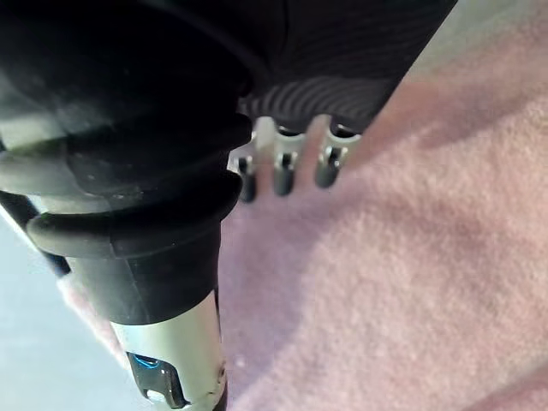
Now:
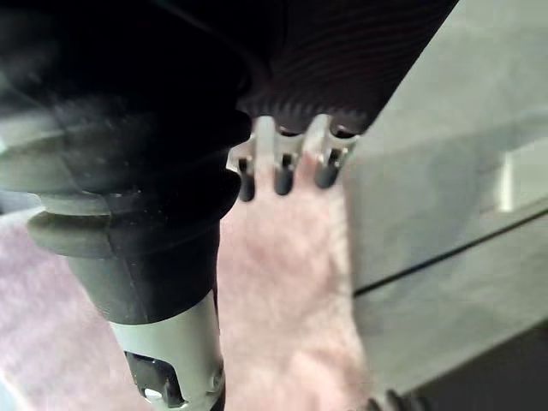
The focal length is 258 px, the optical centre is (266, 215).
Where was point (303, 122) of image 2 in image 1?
on the gripper
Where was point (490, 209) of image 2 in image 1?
out of view
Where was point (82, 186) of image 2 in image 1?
on the gripper
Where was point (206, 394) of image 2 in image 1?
on the gripper
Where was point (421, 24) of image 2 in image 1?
on the gripper
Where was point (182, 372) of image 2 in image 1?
on the gripper
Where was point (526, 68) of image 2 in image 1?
out of view
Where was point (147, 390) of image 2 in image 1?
on the gripper
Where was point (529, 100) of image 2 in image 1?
out of view
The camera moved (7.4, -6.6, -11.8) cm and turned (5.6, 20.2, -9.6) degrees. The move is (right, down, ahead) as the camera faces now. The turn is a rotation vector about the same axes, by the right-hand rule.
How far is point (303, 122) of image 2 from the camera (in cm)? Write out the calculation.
Match in image 1: it moves with the camera, so can't triangulate
Estimated depth ≈ 9.6 cm
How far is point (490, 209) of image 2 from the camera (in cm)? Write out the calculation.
Match in image 1: out of view, so can't triangulate
Estimated depth ≈ 44.3 cm
